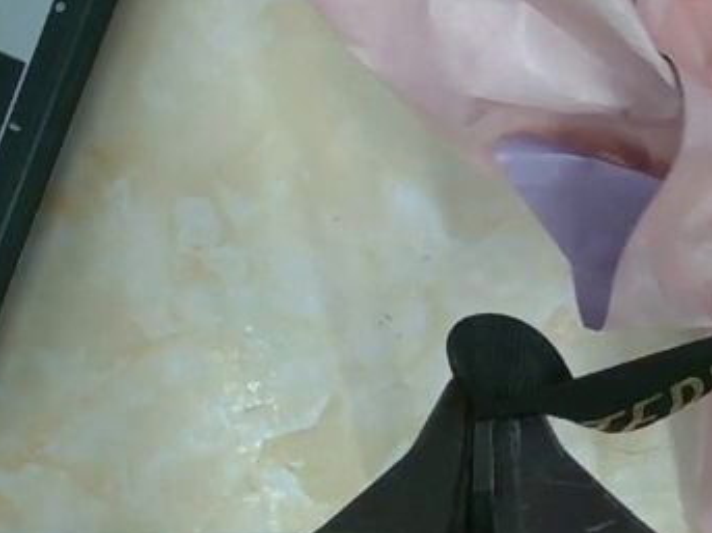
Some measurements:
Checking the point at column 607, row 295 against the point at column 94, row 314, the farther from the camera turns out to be the point at column 94, row 314.
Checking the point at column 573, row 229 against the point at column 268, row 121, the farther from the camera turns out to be the point at column 268, row 121.
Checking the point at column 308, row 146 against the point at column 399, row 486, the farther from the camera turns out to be the point at column 308, row 146.
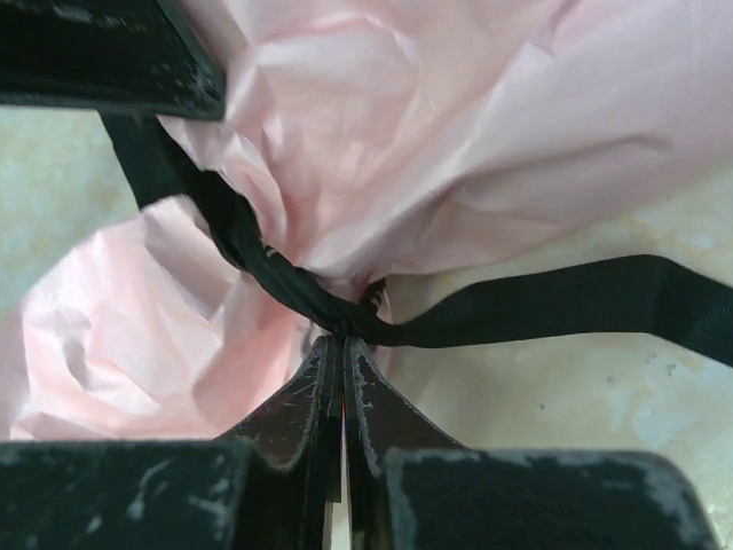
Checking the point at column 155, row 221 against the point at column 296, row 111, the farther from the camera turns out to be the point at column 155, row 221.
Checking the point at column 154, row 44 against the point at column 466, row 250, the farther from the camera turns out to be the point at column 466, row 250.
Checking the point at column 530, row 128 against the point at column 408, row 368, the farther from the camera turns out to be the point at column 408, row 368.
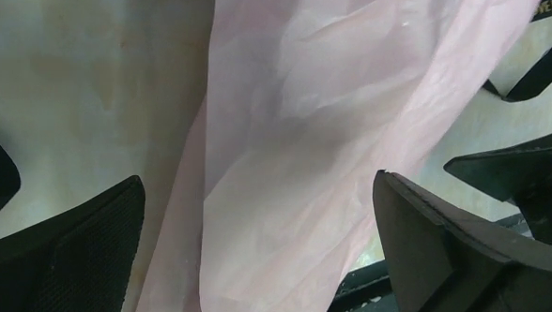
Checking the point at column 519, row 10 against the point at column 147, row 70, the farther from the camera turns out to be the point at column 519, row 10.
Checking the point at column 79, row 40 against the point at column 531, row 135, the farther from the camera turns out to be the point at column 531, row 135.
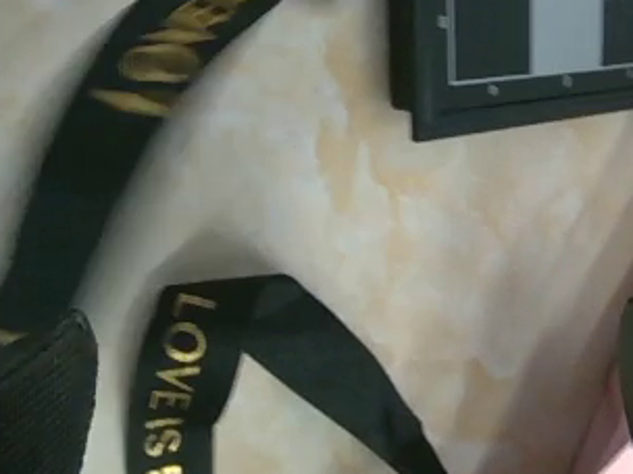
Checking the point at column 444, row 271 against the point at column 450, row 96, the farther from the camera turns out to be the point at column 444, row 271.
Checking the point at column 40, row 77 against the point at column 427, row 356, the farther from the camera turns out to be the point at column 427, row 356.
